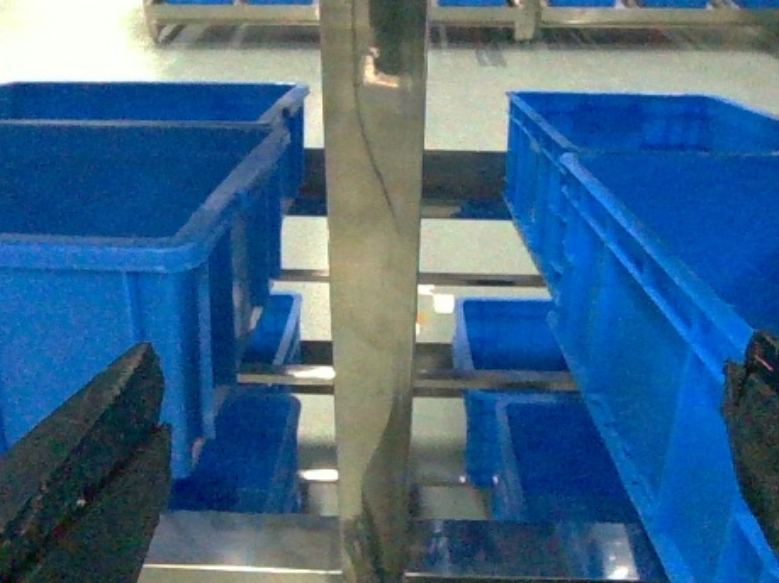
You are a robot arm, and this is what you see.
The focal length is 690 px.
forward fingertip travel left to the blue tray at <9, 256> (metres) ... 0.25
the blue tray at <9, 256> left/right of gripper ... left
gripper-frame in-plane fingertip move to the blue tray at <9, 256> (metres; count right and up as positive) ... [-0.22, -0.15]
